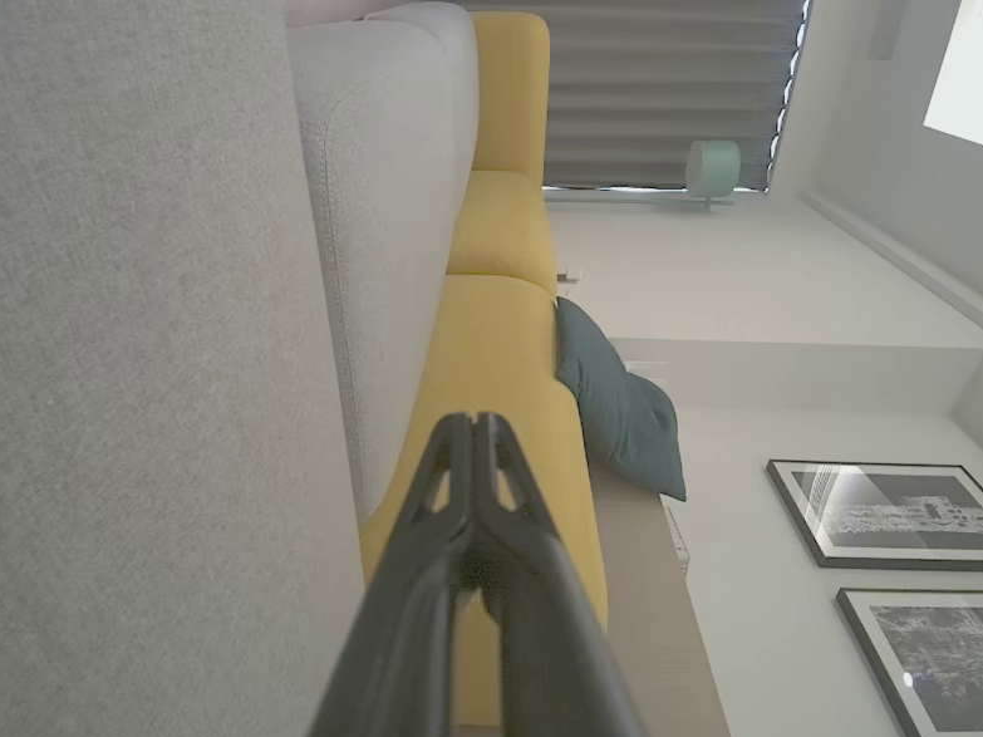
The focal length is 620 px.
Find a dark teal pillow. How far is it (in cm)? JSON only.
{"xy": [628, 412], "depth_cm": 145.5}
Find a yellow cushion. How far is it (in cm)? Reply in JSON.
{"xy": [488, 362], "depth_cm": 132.3}
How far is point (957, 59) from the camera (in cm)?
251.0
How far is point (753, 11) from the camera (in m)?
3.246
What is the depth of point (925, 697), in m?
1.249
